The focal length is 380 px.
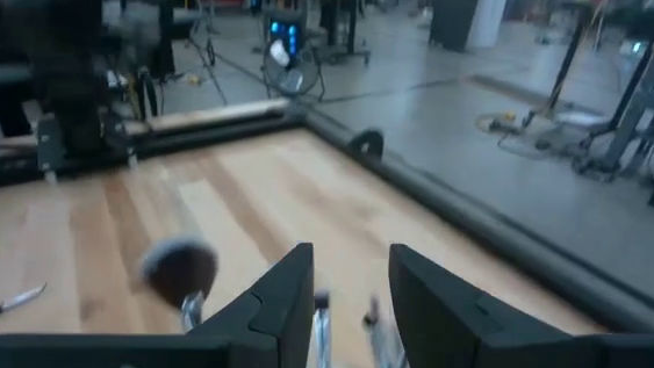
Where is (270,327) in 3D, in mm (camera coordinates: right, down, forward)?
(-9, 23, 59)

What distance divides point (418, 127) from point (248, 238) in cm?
286.3

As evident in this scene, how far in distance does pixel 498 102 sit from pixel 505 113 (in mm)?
310

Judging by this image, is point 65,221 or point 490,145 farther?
point 490,145

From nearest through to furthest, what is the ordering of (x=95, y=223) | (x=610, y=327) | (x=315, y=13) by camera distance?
1. (x=610, y=327)
2. (x=95, y=223)
3. (x=315, y=13)

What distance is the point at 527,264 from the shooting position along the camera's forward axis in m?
0.40

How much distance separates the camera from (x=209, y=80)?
3.66m

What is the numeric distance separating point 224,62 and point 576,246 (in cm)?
376.9

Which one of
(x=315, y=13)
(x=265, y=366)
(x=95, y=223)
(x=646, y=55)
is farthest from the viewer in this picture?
(x=315, y=13)

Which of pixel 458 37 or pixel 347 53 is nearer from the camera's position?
pixel 347 53

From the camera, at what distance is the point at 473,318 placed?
0.06m

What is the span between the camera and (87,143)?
0.54 metres

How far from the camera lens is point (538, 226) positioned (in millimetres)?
2016

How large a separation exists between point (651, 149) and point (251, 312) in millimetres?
3386

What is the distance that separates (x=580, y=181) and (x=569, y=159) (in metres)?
0.32

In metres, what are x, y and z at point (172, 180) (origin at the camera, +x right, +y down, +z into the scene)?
(-0.221, -0.005, 0.533)

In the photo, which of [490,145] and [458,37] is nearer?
[490,145]

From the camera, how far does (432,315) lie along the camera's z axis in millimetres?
75

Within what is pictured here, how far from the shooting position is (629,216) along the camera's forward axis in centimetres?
214.1

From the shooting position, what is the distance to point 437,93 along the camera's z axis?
392.5 cm

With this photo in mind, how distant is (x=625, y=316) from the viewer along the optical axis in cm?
34.0

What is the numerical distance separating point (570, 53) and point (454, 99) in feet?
3.33

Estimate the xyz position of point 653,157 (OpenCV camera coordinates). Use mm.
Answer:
(2212, -180, 2604)
